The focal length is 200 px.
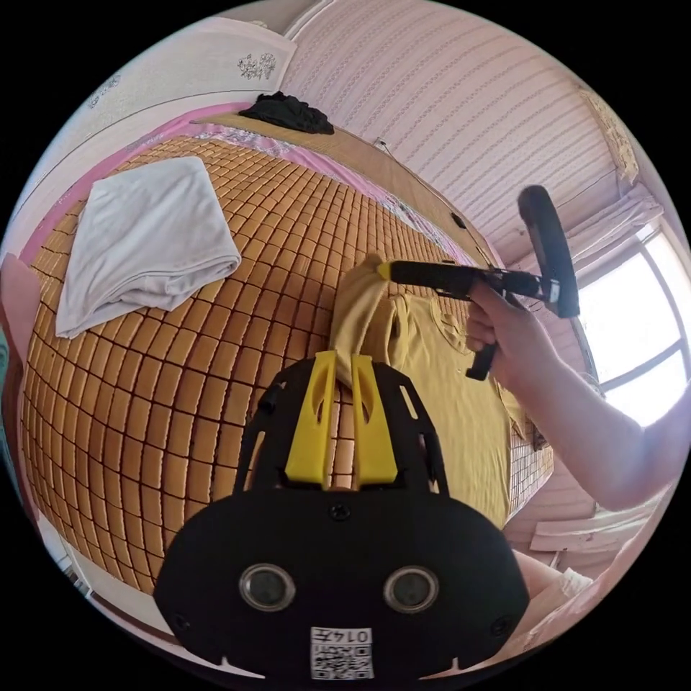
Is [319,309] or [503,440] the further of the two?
[503,440]

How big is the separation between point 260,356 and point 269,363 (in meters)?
0.015

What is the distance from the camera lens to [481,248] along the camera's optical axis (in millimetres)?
1240

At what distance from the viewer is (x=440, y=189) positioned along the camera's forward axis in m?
1.418

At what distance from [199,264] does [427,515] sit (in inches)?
12.34

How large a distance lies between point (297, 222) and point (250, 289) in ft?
0.675

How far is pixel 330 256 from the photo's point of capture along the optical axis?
0.363m

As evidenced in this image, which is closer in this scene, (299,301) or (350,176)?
(299,301)

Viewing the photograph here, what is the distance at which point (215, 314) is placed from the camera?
0.747ft

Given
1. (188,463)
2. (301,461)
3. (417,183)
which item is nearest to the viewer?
(301,461)

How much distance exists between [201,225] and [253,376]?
0.251m

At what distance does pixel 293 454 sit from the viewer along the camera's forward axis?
2.60 inches

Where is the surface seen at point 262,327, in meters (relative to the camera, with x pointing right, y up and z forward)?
(-0.116, 0.035, 0.255)

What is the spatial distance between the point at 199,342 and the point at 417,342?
37.4 centimetres

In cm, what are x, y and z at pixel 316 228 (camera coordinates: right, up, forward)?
(-6.8, 26.0, 37.3)

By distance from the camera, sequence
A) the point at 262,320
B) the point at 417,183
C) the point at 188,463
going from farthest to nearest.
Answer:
1. the point at 417,183
2. the point at 262,320
3. the point at 188,463

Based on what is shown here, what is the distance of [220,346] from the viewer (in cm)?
21.8

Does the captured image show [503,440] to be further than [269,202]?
Yes

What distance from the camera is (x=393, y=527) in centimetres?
4.2

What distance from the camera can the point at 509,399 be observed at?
598 mm

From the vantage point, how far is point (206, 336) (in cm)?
21.3

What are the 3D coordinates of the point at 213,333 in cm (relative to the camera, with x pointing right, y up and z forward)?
(-16.9, 2.5, 21.9)

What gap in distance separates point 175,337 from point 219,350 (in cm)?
6.1
